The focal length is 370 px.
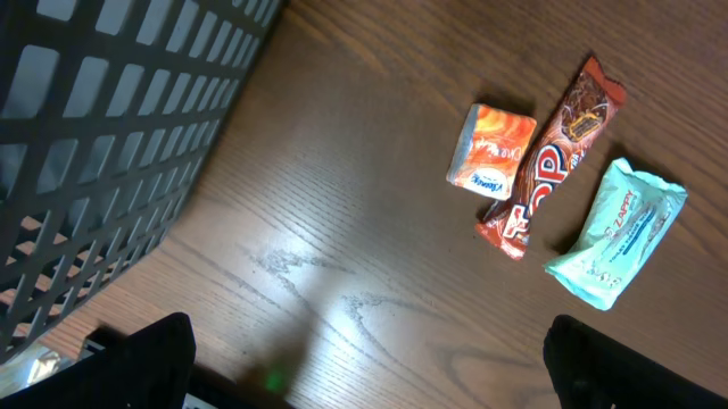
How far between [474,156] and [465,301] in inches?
6.10

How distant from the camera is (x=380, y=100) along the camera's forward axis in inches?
13.43

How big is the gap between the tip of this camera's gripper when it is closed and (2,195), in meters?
0.147

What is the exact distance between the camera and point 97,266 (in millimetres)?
244

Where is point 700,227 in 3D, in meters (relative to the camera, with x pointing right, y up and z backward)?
(0.314, -0.022, -0.344)

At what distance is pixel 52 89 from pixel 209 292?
0.997 ft

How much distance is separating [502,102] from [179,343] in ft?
1.052

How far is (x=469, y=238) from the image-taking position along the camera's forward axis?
36.4 cm

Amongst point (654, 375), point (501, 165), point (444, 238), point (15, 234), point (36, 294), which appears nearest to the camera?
point (654, 375)

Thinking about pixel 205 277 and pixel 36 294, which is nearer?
pixel 36 294

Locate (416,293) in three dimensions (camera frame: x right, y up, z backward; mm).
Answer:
(52, -92, -381)

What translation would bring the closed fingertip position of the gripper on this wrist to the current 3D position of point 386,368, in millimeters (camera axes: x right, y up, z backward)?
(22, -146, -307)

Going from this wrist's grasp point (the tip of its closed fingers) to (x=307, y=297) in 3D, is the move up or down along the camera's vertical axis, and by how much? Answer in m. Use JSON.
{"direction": "down", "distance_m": 0.064}

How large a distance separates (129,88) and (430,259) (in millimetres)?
287

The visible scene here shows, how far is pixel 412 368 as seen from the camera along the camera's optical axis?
1.312 feet

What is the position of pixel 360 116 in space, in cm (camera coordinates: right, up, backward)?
(-0.6, 8.3, -34.6)

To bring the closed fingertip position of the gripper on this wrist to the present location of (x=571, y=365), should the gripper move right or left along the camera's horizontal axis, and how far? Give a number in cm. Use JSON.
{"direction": "right", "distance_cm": 4.8}

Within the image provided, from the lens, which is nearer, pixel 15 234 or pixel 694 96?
pixel 15 234

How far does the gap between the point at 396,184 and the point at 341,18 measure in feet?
0.519

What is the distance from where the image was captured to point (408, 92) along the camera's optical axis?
1.108 ft

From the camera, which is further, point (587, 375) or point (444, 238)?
point (444, 238)

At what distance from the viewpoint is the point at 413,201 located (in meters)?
0.360

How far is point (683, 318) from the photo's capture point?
14.37 inches

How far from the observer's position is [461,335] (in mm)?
387

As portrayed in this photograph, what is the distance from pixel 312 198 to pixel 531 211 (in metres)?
0.204

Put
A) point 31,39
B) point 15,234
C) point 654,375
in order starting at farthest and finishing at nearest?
point 15,234 > point 31,39 > point 654,375

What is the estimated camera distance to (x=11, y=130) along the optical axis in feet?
0.410
